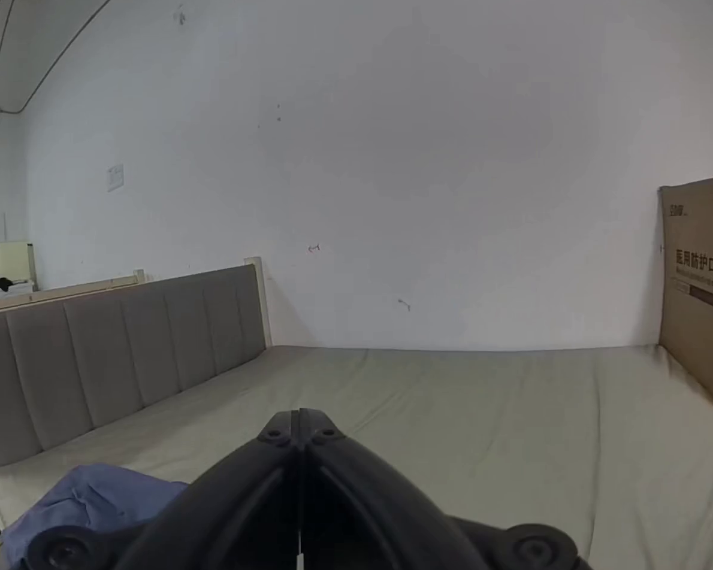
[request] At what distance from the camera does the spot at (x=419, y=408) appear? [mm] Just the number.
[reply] 772
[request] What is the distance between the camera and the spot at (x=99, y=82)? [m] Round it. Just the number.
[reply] 1.68
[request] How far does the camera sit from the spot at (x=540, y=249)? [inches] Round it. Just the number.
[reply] 39
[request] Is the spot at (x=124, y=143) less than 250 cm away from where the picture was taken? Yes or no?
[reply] yes
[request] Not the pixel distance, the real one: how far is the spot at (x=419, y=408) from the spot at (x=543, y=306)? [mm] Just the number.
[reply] 564
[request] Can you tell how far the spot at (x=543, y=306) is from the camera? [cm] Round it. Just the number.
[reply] 102
